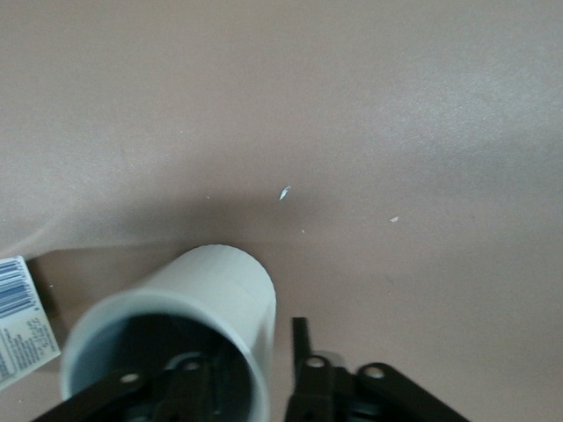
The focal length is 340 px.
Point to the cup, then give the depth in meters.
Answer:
(185, 307), 0.135 meters

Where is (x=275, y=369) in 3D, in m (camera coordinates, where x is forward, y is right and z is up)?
(0.224, -0.005, -0.104)

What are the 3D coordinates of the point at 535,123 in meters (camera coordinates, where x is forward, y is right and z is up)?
(0.191, 0.143, 0.050)

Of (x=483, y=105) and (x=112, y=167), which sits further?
(x=112, y=167)

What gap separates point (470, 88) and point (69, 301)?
0.939 feet

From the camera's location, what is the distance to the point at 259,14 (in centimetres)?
19.5

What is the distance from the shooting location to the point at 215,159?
20.8cm

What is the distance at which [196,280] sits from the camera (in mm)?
155

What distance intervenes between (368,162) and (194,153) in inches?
4.12

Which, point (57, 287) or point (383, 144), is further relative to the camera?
point (57, 287)

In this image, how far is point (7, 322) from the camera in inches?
7.91

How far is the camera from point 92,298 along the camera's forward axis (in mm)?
228

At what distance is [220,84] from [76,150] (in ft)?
0.333

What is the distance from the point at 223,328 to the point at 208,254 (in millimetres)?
70

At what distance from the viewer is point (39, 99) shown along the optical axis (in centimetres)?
21.1

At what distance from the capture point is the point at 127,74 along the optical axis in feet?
0.670

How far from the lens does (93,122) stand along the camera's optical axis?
0.689ft
